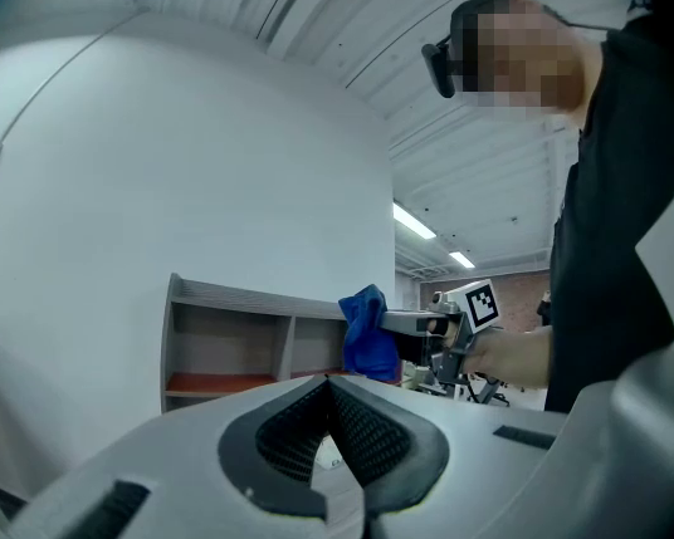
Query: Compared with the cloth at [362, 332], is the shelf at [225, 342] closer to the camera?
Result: No.
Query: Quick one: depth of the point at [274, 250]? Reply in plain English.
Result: 0.641 m or so.
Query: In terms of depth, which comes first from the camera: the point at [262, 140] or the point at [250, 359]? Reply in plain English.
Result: I'd say the point at [250, 359].
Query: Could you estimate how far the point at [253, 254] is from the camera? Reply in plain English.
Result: I'd say 0.591 m.
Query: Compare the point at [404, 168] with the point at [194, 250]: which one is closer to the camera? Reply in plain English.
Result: The point at [194, 250] is nearer the lens.
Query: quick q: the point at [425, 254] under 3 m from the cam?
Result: No.
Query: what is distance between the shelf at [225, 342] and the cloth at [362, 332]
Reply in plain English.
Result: About 0.449 m, straight-line.
